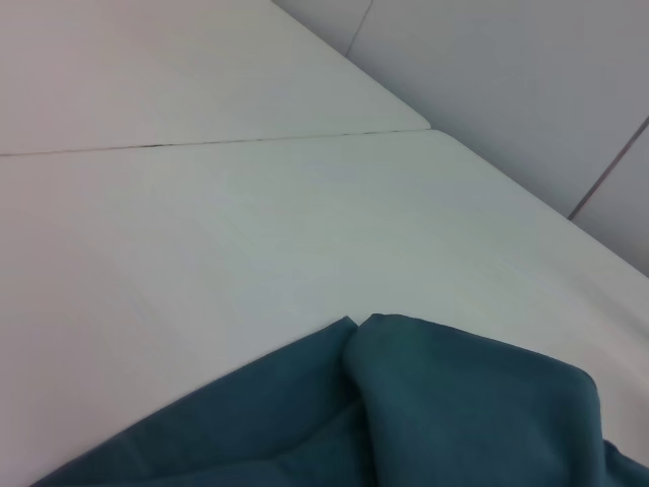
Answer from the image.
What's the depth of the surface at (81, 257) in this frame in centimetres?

~31.6 centimeters

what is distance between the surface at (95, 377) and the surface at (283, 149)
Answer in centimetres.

~31.0 centimeters

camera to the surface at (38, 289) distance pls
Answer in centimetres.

~28.6 centimeters

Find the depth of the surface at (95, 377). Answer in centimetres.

~26.2 centimeters

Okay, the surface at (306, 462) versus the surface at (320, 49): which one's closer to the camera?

the surface at (306, 462)

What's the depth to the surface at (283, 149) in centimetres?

~53.1 centimeters

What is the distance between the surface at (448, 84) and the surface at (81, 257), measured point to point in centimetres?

~61.7 centimeters

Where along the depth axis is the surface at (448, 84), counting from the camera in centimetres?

~81.4 centimeters

